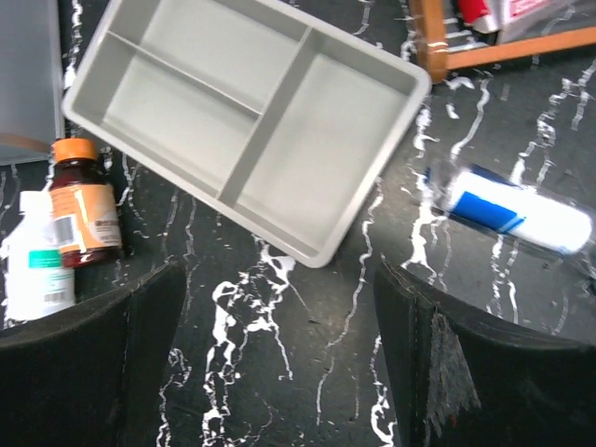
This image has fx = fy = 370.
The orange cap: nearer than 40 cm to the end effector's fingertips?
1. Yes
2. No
1. Yes
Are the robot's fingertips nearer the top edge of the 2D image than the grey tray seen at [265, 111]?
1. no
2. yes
1. no
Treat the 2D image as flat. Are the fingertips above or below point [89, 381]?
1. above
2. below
1. above
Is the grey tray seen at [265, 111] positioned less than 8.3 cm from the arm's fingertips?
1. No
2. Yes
1. No
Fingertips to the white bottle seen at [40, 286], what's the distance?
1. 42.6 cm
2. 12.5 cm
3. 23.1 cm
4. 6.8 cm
3. 23.1 cm
